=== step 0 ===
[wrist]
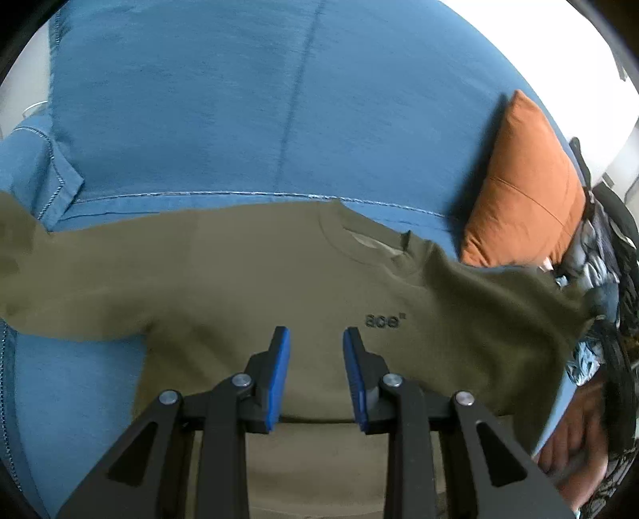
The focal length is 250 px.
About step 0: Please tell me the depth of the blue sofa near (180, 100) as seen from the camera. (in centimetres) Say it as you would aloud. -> Twenty-four centimetres
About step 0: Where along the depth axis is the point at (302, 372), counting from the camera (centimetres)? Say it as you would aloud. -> Twenty-five centimetres
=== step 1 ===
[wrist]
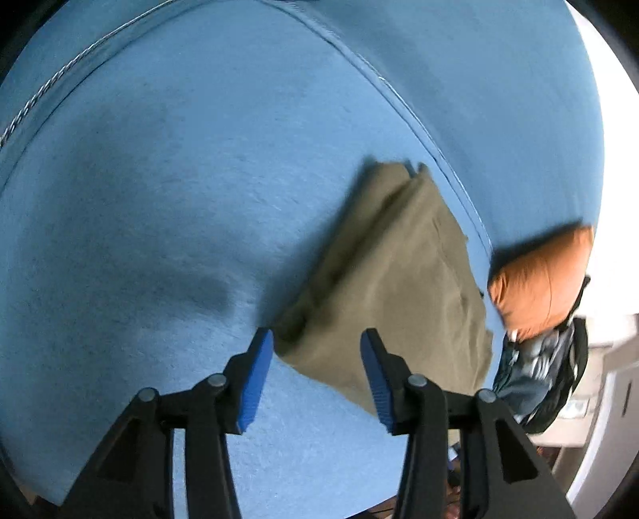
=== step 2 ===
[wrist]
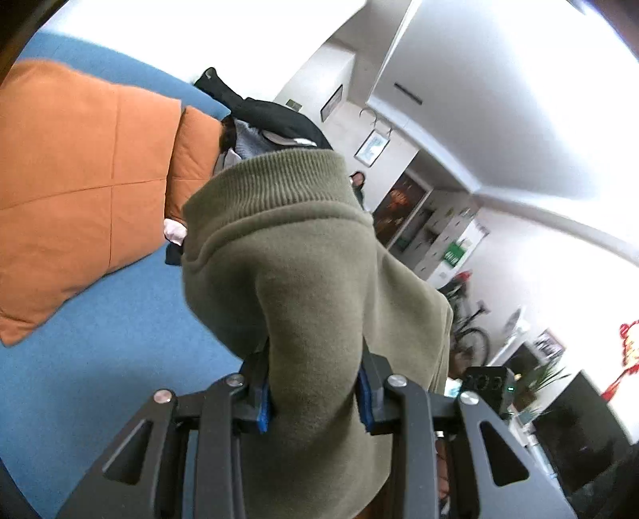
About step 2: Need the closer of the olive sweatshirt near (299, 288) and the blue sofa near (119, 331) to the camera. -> The olive sweatshirt
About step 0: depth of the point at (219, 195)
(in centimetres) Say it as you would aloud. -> Thirty-five centimetres
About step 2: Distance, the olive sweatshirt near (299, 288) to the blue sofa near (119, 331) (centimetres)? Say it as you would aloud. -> Forty-three centimetres
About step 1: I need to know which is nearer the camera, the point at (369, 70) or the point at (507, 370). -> The point at (369, 70)
